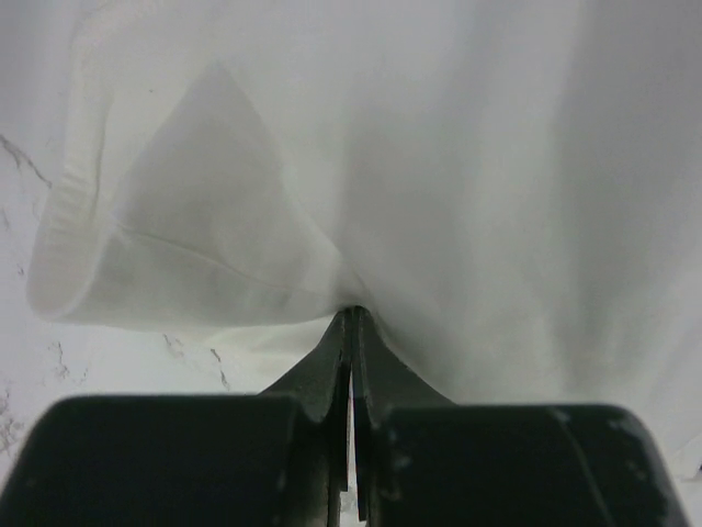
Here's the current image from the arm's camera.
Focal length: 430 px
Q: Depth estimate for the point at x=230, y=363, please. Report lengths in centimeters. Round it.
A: The camera is 17 cm from the point at x=230, y=363.
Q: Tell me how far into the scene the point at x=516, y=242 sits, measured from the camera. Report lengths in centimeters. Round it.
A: The point at x=516, y=242 sits about 14 cm away.
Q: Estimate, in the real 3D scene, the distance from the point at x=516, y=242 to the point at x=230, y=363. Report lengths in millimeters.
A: I'd say 117 mm.
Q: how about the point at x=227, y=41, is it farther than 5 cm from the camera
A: yes
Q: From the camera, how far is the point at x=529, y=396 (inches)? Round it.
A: Roughly 6 in.
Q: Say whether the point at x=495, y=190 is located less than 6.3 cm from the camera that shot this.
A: no
